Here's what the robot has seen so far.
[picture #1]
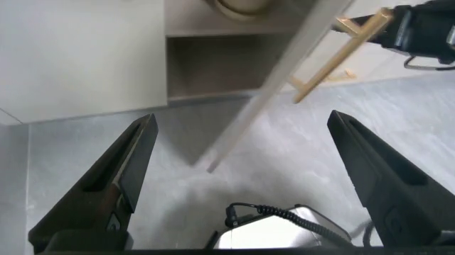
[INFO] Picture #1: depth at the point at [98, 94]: 0.577 meters.
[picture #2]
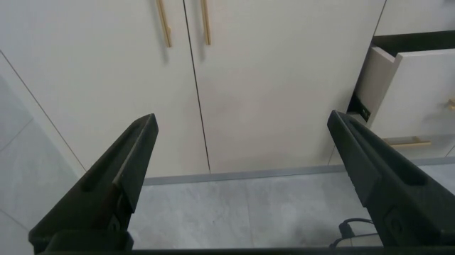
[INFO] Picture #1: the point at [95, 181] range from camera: 0.084 meters.
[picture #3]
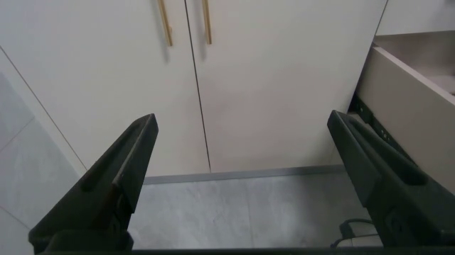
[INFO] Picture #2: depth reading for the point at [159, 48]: 0.483 meters.
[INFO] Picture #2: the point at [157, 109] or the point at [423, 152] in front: The point at [157, 109].
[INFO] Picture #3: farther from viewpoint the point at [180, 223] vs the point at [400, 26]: The point at [180, 223].
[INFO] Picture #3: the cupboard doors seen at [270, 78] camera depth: 0.548 meters.
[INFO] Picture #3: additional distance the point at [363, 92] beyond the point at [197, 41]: 0.090 meters.
